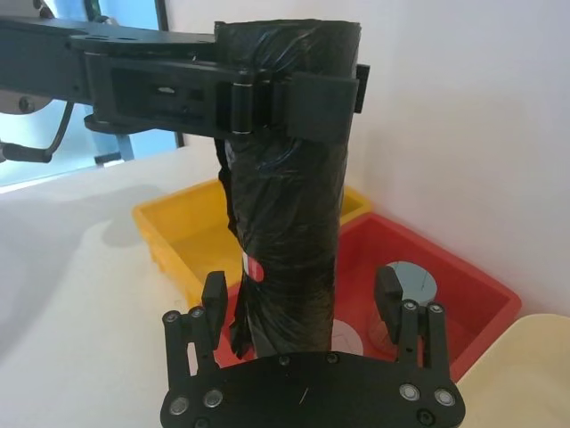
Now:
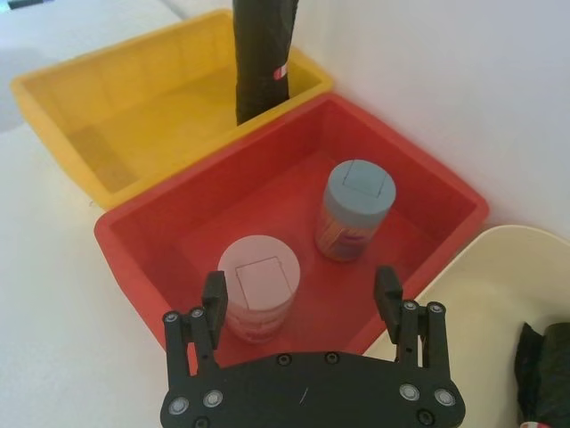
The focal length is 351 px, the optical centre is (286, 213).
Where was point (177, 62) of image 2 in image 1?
hidden
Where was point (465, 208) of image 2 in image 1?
[498, 302]
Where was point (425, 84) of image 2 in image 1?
[448, 203]
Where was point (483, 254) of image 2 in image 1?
[525, 344]
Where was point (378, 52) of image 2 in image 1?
[408, 182]
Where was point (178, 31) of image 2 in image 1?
hidden
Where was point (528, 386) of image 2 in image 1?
out of view
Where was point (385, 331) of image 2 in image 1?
hidden
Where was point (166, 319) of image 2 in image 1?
on the gripper
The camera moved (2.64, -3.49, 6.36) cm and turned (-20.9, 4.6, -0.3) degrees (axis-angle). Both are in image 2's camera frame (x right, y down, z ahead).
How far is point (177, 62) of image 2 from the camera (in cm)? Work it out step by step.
In image 1: hidden, so can't triangulate
Estimated depth: about 39.8 cm
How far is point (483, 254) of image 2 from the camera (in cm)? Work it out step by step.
In image 1: (525, 344)
Lens distortion: small
With the camera's turn undone = (525, 344) rotated by (20.9, -4.6, 0.3) degrees = (472, 209)
Disparity in y = 209 - 254 = -45 px
Pixels from centre = 209 - 213 = -4 px
Depth = (focal length * move down - pixels from centre * move ahead) / disparity = (351 * (-3.49) - (-4) * 6.36) / (-45) = (-1224.99 - (-25.44)) / (-45) = -1199.55 / (-45) = 26.7 cm
